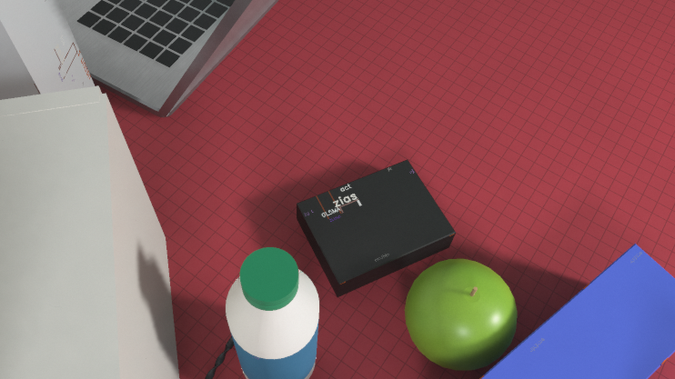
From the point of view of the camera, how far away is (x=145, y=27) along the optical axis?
581mm

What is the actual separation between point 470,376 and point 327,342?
0.104 m

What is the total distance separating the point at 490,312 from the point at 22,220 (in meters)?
0.275

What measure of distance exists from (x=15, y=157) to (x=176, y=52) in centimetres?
28.3

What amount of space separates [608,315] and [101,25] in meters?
0.497

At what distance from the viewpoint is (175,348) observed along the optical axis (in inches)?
16.89

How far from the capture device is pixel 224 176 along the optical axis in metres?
0.513

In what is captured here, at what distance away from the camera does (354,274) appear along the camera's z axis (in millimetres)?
443

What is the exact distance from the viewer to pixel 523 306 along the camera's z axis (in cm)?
46.6

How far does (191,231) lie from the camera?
48.5cm

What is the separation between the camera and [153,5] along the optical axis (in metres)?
0.598

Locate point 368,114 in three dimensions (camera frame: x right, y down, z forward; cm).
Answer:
(2.8, -6.8, 55.5)

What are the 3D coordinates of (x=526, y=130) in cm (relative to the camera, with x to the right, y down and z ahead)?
(16.9, -5.3, 55.4)

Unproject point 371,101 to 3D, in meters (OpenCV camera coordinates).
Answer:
(0.031, -0.081, 0.563)

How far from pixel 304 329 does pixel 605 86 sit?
407 millimetres

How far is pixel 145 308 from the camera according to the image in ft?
1.114

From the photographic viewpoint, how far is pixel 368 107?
55.9 cm
